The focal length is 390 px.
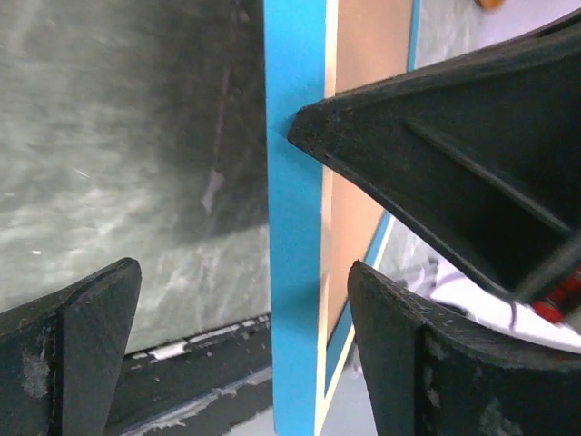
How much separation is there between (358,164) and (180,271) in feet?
0.695

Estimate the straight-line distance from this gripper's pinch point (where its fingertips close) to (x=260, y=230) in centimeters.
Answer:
21.4

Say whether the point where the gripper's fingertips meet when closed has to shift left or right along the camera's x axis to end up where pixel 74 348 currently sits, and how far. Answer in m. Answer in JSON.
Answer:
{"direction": "left", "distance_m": 0.034}

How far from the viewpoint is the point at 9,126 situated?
18.5 cm

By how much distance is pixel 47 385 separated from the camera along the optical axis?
0.080m

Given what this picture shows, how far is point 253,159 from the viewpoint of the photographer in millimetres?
333

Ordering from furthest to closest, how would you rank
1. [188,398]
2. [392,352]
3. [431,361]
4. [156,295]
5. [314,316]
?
[188,398], [156,295], [314,316], [392,352], [431,361]

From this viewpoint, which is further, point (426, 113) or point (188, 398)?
point (188, 398)

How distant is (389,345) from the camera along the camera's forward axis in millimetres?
102

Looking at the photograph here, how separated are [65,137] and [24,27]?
0.056 m

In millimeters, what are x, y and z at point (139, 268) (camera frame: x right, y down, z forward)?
(-57, 19, 144)

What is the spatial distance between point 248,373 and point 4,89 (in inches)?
12.62

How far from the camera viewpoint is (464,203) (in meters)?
0.113

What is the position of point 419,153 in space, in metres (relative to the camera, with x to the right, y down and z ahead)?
(0.036, -0.018, 0.112)

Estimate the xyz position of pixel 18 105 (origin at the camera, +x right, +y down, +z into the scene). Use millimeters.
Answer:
(-137, -57, 186)

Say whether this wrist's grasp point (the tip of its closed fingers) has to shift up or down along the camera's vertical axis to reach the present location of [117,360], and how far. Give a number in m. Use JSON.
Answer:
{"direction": "down", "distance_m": 0.027}

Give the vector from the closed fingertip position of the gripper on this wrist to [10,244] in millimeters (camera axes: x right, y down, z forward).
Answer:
(-131, -4, 48)

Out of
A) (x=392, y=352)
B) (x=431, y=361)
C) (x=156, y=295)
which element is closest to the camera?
(x=431, y=361)

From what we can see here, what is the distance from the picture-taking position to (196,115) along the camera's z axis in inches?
10.84

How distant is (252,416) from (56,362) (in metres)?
0.377

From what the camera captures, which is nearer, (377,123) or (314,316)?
(377,123)

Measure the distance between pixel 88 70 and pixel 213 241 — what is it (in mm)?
156

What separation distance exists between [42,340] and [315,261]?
91 mm

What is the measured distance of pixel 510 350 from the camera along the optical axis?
7.0 cm

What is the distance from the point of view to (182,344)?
315 mm

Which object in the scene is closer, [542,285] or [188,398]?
[542,285]

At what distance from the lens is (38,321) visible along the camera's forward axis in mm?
80
